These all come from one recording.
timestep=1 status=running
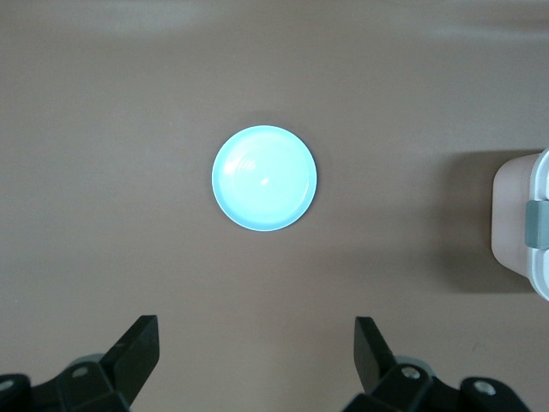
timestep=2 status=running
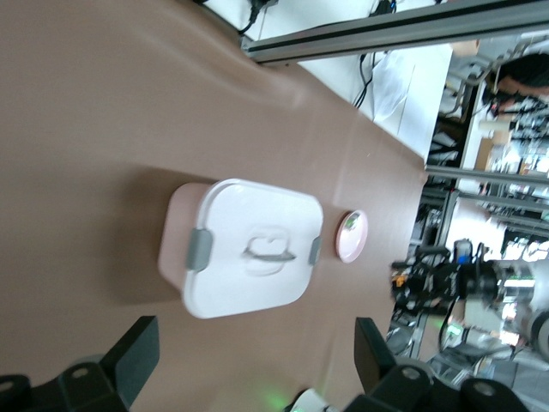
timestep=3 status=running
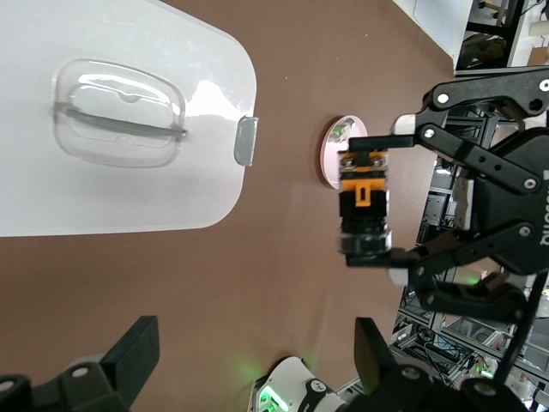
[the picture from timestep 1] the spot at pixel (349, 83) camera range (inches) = 23.1
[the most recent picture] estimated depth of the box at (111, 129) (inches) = 12.5
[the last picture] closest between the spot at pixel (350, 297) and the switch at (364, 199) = switch at (364, 199)
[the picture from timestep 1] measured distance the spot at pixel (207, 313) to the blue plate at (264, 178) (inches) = 10.9
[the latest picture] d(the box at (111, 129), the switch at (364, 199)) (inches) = 9.8
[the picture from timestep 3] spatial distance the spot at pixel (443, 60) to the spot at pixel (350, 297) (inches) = 33.5
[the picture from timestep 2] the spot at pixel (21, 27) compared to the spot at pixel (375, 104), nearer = spot at pixel (21, 27)
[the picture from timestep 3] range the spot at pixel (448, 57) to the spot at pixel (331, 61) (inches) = 25.4
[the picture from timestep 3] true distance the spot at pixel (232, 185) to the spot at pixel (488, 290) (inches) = 11.8
